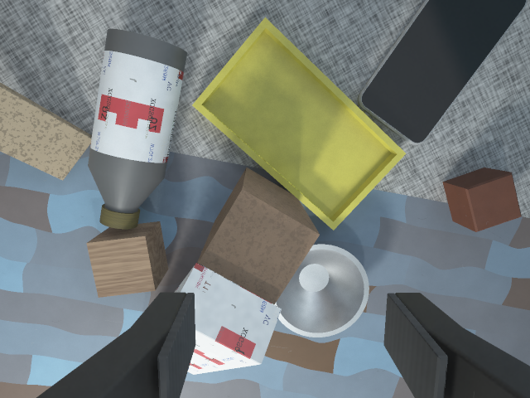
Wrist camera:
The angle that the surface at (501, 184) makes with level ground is 0 degrees.
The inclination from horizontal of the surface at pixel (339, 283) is 45 degrees.
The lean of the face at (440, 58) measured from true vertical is 90 degrees.
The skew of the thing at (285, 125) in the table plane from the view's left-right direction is 42 degrees.
